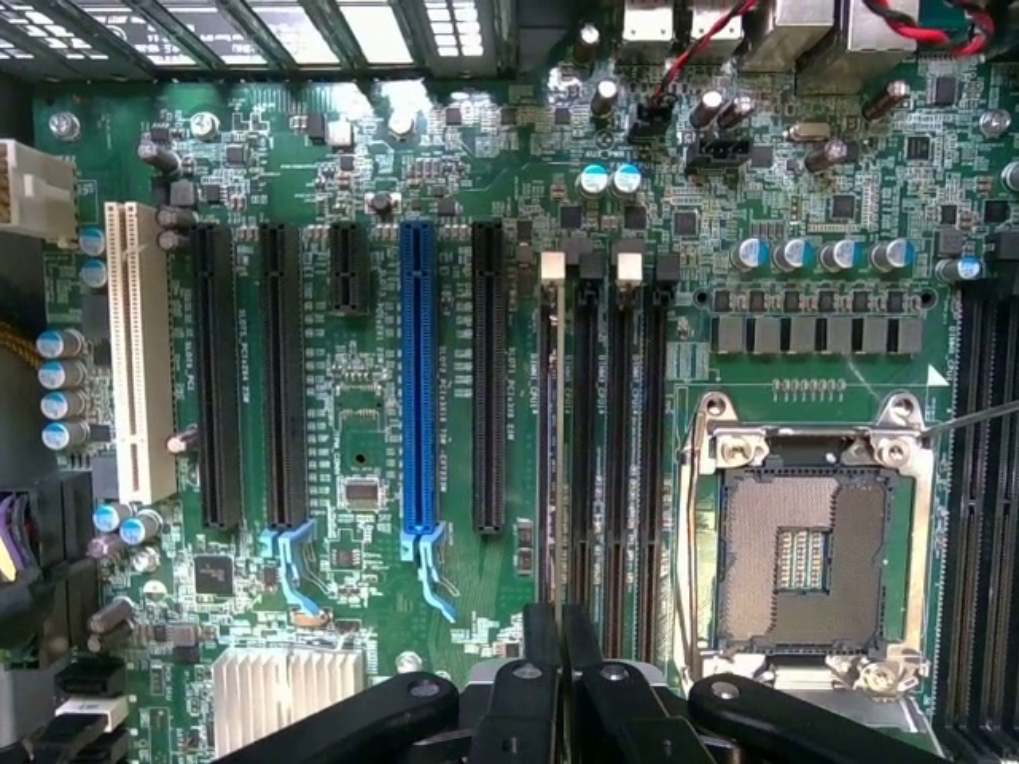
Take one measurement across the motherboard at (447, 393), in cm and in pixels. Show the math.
Physical size: about 27.8 cm
Edges: (43, 400), (979, 384)
Apparent size = sqrt((979 - 43)^2 + (400 - 384)^2) = 936 px
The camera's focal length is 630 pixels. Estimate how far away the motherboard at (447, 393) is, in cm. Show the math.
Depth = focal length * physical size / apparent size = 630 * 27.8 / 936 = 18.7 cm
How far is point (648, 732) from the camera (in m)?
0.08
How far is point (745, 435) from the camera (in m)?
0.18
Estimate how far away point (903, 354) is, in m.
0.18
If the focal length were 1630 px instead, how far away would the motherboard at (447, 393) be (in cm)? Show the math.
Depth = focal length * physical size / apparent size = 1630 * 27.8 / 936 = 48.4 cm
